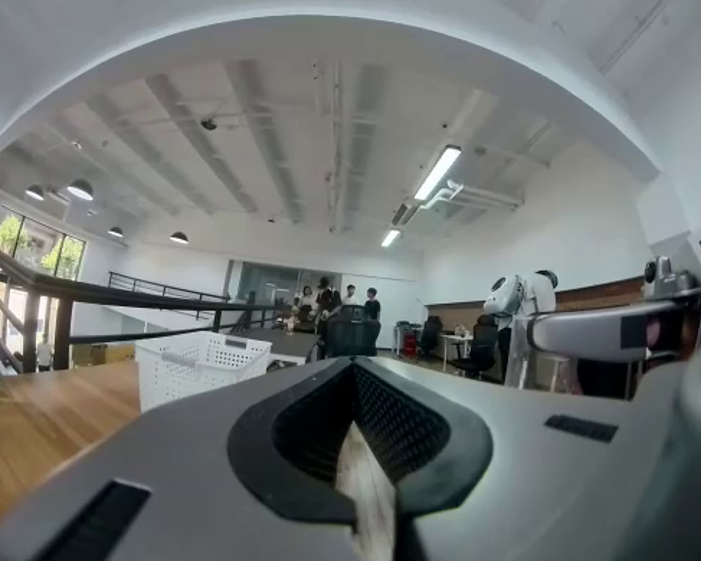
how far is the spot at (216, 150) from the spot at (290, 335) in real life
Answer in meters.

~3.75 m

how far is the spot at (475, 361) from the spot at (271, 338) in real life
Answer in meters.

~3.00 m

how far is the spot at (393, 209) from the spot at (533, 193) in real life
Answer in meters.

~2.84 m

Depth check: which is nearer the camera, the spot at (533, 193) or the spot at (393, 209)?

The spot at (533, 193)

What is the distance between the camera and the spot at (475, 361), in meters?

~3.09 m

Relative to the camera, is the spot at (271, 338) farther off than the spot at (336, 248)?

No

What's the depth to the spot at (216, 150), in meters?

~3.33 m

